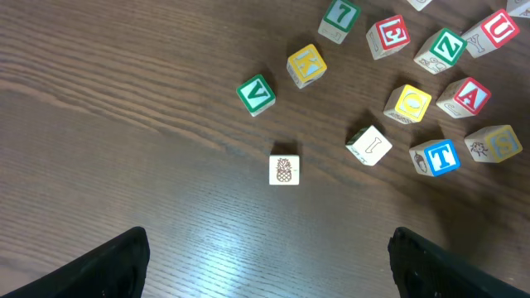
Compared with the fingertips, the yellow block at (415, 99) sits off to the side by 15 centimetres right.
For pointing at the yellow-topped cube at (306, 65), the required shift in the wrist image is up.
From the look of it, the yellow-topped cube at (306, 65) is 27 centimetres from the camera.
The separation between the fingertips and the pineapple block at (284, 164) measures 18 centimetres.
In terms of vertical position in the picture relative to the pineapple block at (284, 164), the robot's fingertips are further down.
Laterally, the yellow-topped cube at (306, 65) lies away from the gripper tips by 4 centimetres right.
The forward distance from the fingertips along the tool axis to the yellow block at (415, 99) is 19 centimetres.
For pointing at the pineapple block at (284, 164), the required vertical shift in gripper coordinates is down.
